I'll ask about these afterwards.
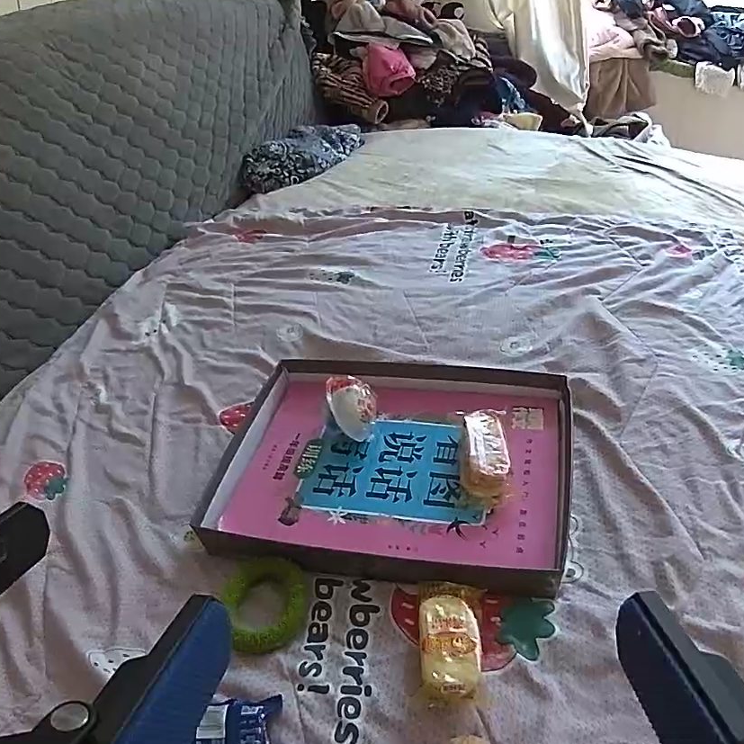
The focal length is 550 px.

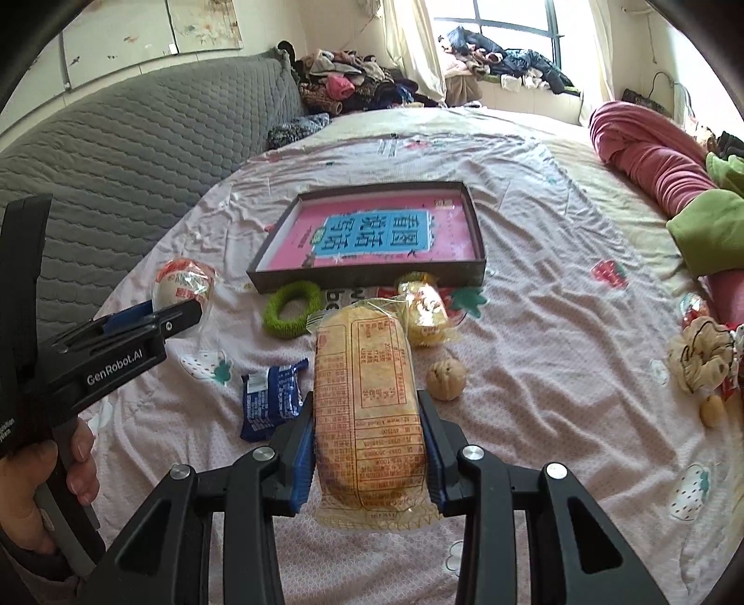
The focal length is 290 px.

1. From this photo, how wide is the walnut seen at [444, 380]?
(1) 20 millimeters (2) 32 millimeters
2
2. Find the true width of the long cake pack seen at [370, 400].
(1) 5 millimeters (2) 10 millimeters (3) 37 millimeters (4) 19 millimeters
3
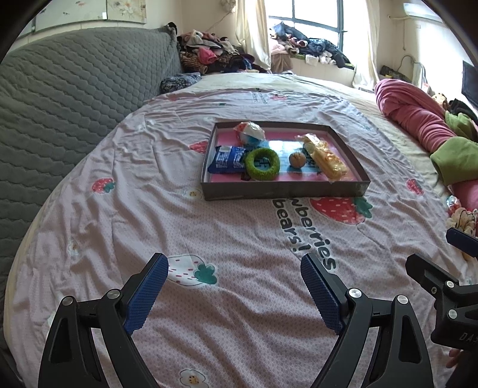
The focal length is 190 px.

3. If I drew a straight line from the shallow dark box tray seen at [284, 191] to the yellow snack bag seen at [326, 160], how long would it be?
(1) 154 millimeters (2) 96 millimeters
2
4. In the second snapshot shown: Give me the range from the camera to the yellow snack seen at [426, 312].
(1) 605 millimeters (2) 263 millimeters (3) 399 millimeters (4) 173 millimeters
2
